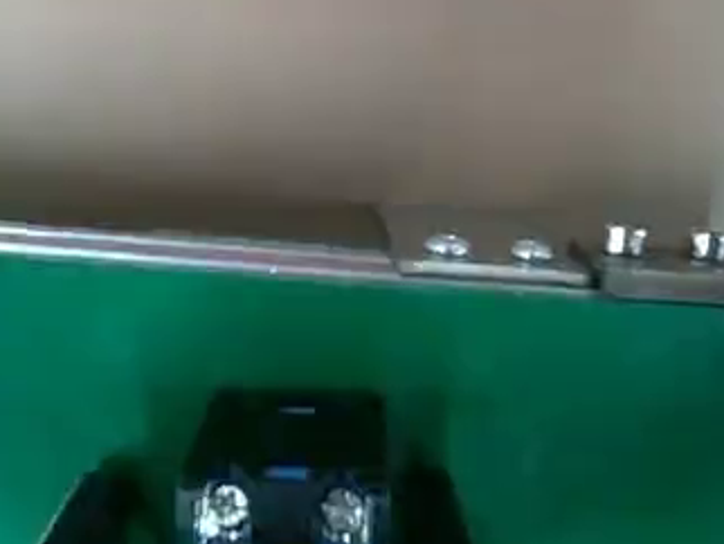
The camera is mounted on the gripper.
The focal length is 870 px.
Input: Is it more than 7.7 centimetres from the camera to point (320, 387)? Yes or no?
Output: yes
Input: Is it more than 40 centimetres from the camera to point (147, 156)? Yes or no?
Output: no
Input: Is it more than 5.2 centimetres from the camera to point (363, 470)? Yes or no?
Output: yes
